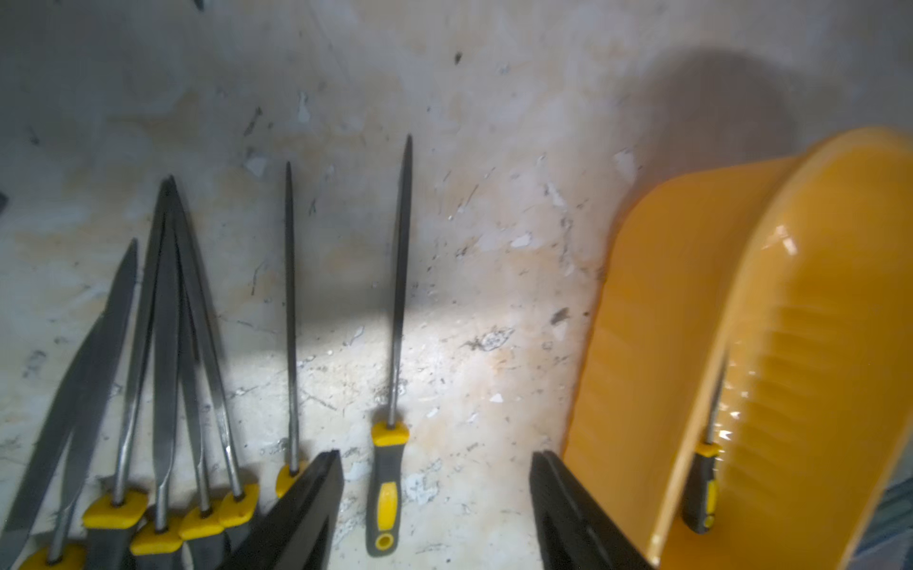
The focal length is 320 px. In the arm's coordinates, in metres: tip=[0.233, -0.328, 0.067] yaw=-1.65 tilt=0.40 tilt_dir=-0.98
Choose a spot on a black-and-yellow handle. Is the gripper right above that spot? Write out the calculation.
Black-and-yellow handle: pixel (699, 501)
Spot straight below the gripper: (404, 372)
Offset right in the picture ≈ 0.184 m
Offset up in the picture ≈ -0.102 m
Picture right, in the arm's axes = (cos(yaw), sin(yaw)) = (cos(-1.65), sin(-1.65)) = (-0.079, -0.997)
Picture up, in the arm's axes = (-sin(yaw), cos(yaw)) = (0.997, -0.079)
Move = offset right · picture right + offset up · picture up = 0.184 · (-0.079, -0.997) + (-0.102) · (0.997, -0.079) = (-0.116, -0.175) m
Goal = tip + move = (0.233, -0.328) + (-0.116, -0.175) = (0.117, -0.503) m
Length of the move = √((-0.116)² + (-0.175)²) = 0.210 m
Lined up (within 0.02 m)? 0.210 ≥ 0.02, so no
